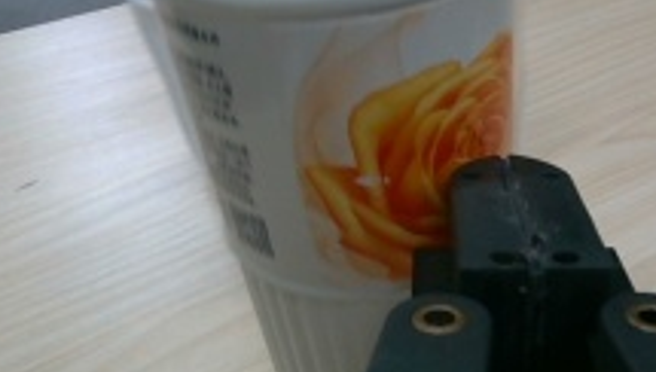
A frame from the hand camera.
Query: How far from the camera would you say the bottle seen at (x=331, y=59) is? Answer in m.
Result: 0.11 m
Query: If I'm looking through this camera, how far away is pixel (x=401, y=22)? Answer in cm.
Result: 11 cm
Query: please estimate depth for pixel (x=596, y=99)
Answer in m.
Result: 0.34 m
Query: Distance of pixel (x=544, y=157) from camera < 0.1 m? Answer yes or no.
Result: no
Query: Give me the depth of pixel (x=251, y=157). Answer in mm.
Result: 116 mm
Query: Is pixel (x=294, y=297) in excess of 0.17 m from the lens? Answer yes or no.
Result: no
